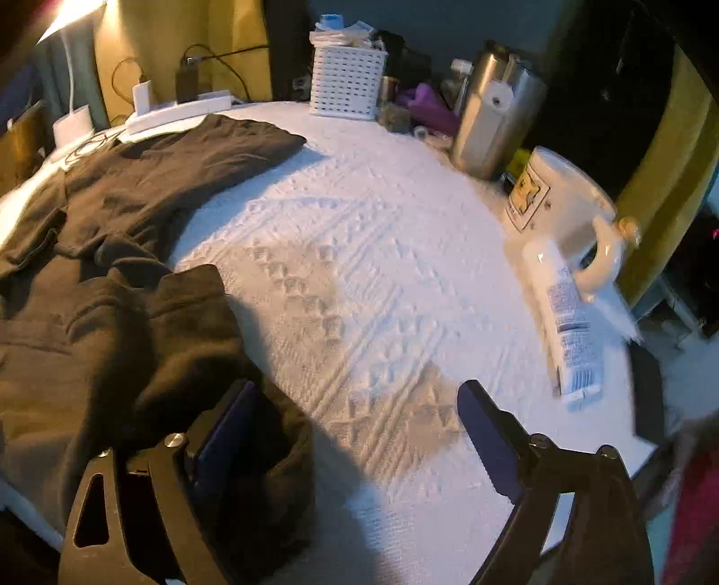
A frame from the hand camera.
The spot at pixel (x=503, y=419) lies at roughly 7.9cm from the camera.
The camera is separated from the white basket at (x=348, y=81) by 28.5cm.
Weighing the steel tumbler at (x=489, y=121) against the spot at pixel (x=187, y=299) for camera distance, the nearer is the spot at pixel (x=187, y=299).
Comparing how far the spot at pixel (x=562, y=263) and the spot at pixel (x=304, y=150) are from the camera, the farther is the spot at pixel (x=304, y=150).
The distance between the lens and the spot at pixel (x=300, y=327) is 14.1cm.
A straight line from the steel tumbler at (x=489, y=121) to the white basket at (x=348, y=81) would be 20.6cm long.
